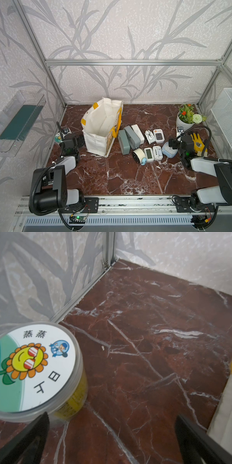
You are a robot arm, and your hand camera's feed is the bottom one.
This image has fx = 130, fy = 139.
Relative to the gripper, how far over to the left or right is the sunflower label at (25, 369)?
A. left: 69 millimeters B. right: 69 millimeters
A
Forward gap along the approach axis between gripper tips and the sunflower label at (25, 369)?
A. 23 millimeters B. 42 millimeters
A
